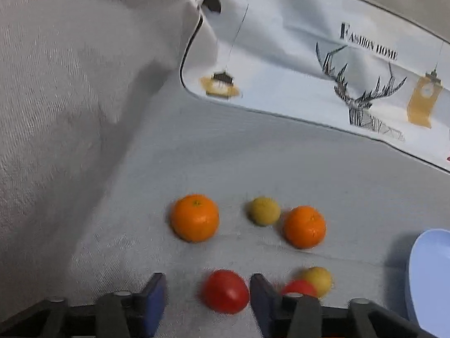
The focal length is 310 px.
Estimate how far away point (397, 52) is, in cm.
41.8
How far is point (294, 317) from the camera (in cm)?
8.6
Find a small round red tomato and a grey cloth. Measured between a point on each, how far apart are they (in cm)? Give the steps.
Small round red tomato: at (224, 294), depth ~ 20.5 cm
Grey cloth: at (48, 133), depth ~ 12.7 cm
Gap across the image ~ 12.7 cm
Depth gap = 20.5 - 12.7 = 7.8 cm
Total distance = sqrt(gap across the image**2 + depth gap**2) = sqrt(12.7**2 + 7.8**2) = 14.9 cm
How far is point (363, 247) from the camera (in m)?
0.286
